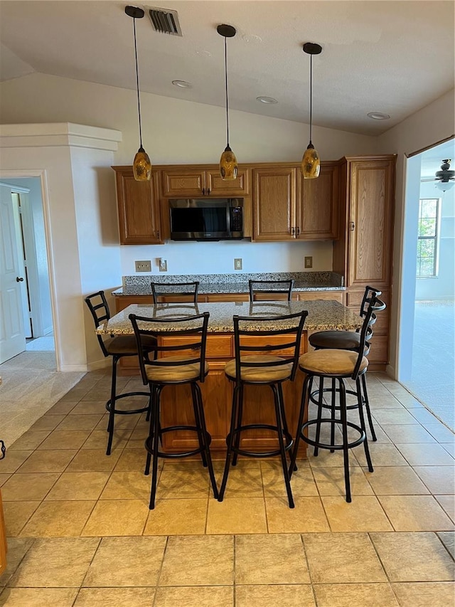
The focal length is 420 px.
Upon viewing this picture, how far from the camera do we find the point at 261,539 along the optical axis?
209 cm

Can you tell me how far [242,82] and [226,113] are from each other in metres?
0.87

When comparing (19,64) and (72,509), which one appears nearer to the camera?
(72,509)

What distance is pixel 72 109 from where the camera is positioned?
4711 millimetres

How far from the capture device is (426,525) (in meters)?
2.17

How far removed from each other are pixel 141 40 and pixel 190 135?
155cm

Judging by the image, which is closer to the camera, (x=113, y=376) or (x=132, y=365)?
(x=113, y=376)

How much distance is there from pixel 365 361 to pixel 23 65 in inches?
175

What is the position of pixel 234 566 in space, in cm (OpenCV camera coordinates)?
(3, 120, 193)

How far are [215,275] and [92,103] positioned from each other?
2.36 m

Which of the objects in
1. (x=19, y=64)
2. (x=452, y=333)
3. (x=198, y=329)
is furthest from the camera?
(x=452, y=333)

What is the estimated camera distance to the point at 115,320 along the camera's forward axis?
8.95ft

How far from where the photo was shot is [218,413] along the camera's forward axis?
108 inches

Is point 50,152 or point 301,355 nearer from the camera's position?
point 301,355

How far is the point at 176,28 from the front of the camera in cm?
290

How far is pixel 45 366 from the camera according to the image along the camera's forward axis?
16.3 ft

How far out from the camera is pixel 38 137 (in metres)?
4.42

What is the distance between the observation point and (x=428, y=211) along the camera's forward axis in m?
9.41

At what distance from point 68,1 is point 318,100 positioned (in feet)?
7.09

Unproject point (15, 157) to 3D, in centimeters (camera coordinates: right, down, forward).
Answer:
(-225, -154, 448)

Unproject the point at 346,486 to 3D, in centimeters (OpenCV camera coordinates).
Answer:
(67, 103, 238)

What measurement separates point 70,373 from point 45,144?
96.8 inches

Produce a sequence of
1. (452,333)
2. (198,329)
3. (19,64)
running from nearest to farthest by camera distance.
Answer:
(198,329)
(19,64)
(452,333)
